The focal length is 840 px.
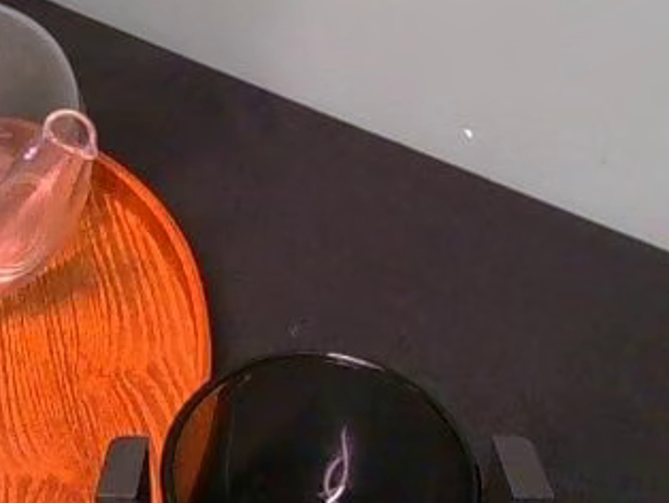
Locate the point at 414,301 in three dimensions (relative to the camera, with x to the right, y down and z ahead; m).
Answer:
(0.029, 0.018, 0.312)

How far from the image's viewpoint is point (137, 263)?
0.31 metres

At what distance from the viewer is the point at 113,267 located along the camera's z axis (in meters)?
0.31

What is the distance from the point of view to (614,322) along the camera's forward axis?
0.31 m

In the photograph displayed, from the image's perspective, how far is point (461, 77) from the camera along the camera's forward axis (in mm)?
378

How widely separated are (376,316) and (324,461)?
0.10 meters

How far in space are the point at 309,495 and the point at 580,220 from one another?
0.20 metres

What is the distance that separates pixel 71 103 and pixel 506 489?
0.20m

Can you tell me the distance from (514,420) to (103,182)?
18.8 centimetres

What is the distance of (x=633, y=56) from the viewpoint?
0.33 metres

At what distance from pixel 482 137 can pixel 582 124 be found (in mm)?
48

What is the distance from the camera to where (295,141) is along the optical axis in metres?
0.40

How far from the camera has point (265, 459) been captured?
0.689 ft

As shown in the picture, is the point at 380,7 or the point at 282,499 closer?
the point at 282,499

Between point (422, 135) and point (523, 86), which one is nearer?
point (523, 86)

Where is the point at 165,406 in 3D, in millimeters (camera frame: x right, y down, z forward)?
(-52, 47, 258)

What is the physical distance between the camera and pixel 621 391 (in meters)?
0.28

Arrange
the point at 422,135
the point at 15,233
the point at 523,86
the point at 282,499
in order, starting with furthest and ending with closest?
the point at 422,135 → the point at 523,86 → the point at 15,233 → the point at 282,499

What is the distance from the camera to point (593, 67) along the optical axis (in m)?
0.34

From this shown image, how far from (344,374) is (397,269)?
127mm

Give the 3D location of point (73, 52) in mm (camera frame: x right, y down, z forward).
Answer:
(-150, -114, 468)

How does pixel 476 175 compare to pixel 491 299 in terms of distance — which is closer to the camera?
pixel 491 299

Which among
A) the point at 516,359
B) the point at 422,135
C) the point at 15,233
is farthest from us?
the point at 422,135
